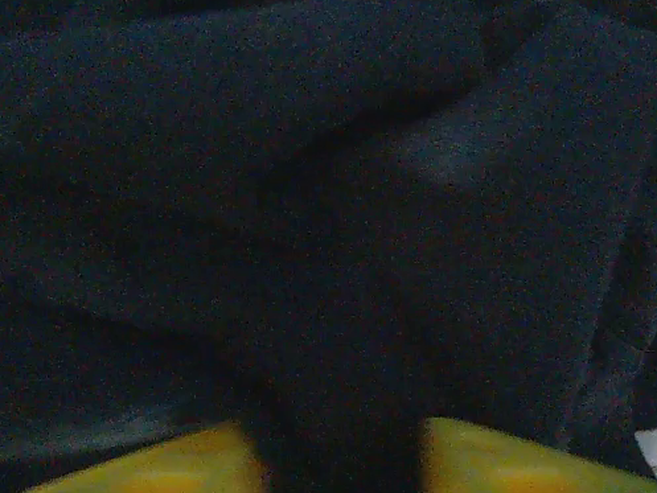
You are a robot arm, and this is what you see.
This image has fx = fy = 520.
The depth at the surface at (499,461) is 2.8 in.
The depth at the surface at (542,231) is 3.6 in.
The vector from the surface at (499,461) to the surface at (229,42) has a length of 2.9 in.
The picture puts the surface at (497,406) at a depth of 3.7 in.
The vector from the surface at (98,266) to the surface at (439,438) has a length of 2.4 in.
